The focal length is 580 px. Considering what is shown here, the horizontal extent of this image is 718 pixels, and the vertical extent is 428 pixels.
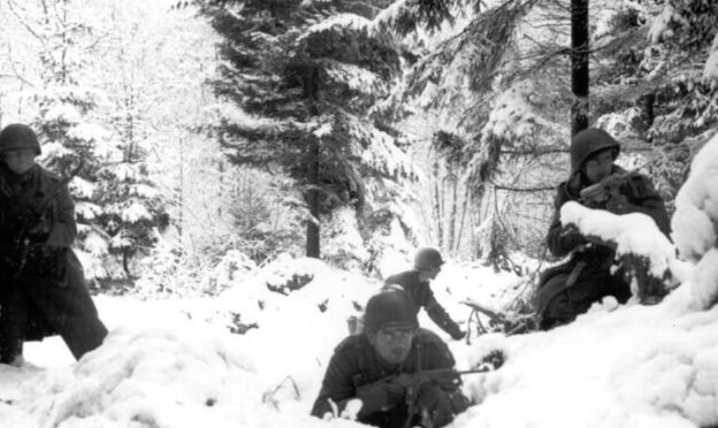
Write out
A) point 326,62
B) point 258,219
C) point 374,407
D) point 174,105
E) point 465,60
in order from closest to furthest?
point 374,407, point 465,60, point 326,62, point 258,219, point 174,105

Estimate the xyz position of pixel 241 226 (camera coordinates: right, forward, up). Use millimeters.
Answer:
(-3035, 15061, -317)

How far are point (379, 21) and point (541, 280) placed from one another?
162 inches

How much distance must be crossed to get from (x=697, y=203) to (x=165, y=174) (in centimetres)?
2056

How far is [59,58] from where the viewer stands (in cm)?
1707

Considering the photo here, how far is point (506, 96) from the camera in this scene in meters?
6.82

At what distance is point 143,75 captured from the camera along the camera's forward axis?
89.7 feet

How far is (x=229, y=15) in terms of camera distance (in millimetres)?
12604

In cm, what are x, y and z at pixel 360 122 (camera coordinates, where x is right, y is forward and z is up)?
(4, 1266, 199)

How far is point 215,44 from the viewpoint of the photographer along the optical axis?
1317 centimetres

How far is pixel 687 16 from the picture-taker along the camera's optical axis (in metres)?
4.34

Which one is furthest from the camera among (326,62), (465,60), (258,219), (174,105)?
(174,105)

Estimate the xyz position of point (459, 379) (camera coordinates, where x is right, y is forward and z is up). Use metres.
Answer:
(0.57, 3.24, -0.94)

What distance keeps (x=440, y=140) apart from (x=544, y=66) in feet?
5.27

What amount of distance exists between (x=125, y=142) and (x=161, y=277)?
247 inches

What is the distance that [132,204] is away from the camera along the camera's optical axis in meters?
18.0

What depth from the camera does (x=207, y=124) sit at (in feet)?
42.2

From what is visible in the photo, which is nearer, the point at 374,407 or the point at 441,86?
the point at 374,407

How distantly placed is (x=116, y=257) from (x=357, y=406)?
17312 mm

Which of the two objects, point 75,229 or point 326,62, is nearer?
point 75,229

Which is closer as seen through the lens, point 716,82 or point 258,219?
point 716,82

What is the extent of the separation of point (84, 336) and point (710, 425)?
13.5 feet

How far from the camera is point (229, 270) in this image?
47.1ft
